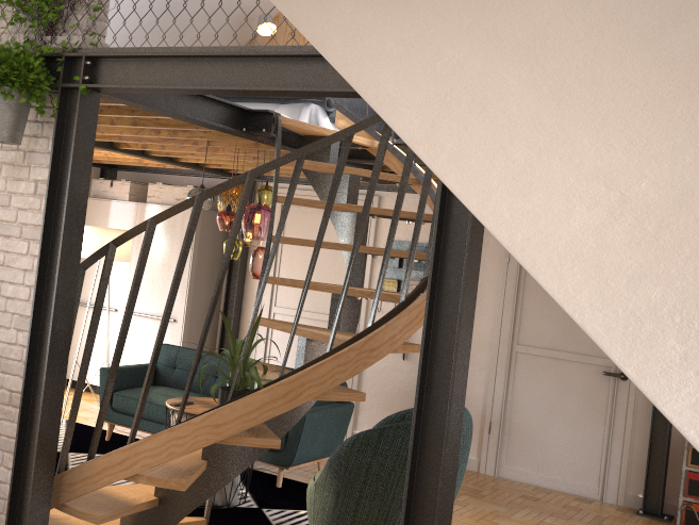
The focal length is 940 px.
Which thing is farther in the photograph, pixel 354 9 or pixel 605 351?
pixel 354 9

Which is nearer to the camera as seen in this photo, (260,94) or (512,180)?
(512,180)

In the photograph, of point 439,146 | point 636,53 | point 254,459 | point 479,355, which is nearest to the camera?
point 636,53

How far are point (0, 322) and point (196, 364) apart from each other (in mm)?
1022

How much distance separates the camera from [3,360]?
443cm

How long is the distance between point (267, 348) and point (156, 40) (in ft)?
10.3

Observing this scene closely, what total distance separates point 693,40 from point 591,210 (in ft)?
0.85

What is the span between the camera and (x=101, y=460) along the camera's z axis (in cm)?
426

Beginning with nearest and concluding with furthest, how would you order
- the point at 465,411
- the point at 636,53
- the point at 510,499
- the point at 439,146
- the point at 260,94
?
the point at 636,53 < the point at 439,146 < the point at 260,94 < the point at 465,411 < the point at 510,499

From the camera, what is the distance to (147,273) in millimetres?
9323

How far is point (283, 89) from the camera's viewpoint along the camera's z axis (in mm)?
3656

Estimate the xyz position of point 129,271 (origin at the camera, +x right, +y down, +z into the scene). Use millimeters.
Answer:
(-2225, 86, 9436)

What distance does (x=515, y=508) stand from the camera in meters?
7.17

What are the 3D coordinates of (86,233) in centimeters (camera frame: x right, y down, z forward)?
(-227, -25, 803)

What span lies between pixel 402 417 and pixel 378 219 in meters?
3.30

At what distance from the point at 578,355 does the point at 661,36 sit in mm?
6864

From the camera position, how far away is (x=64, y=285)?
4.20 m

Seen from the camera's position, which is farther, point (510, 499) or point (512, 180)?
point (510, 499)

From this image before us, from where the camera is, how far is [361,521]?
5.08m

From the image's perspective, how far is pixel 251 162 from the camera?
793 centimetres

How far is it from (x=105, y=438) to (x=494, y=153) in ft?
22.7

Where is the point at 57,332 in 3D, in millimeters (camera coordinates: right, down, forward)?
(-1314, 317, 4206)

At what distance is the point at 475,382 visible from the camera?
8.32m
